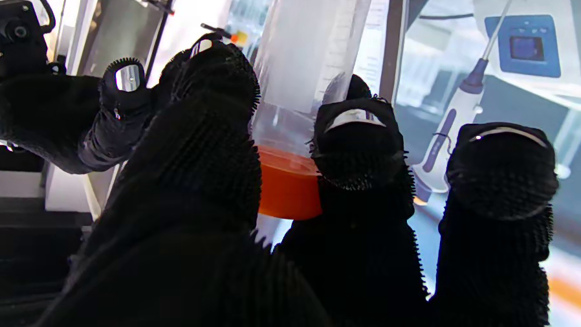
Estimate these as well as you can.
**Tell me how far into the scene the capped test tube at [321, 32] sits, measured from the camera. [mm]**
106

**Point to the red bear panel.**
Not in the image.

